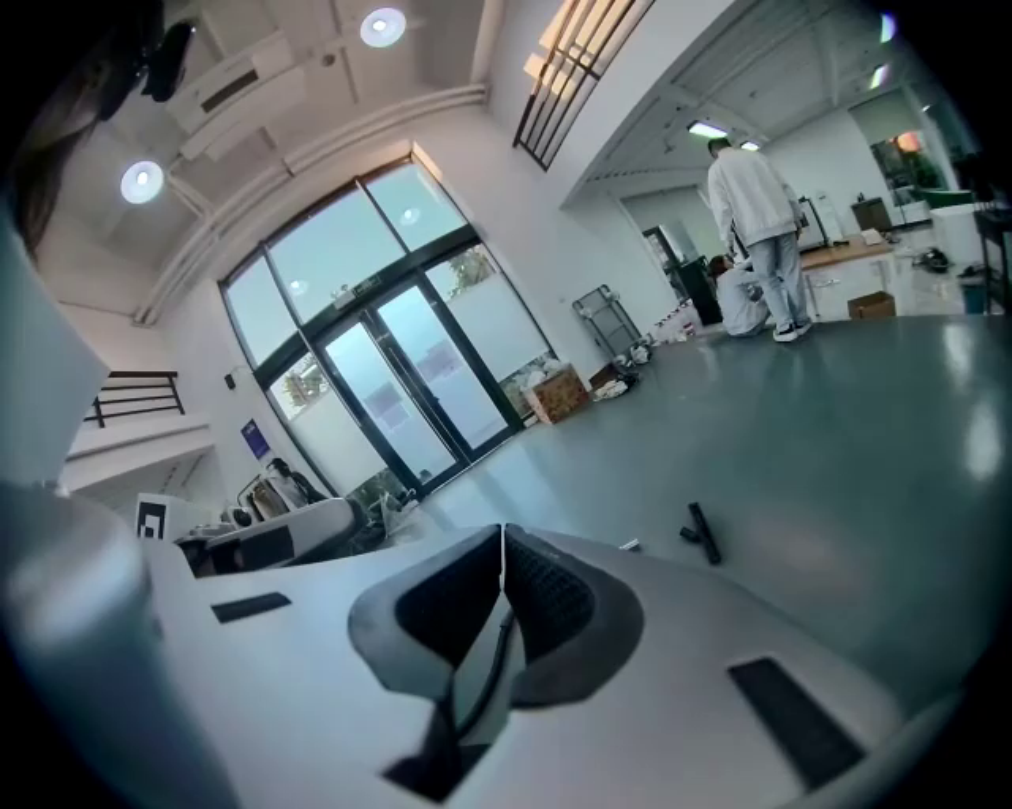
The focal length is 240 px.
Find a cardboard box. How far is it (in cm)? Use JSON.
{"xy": [557, 397], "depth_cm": 271.7}
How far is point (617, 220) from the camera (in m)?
2.953
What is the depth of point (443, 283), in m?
2.798
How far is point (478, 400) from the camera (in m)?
3.000
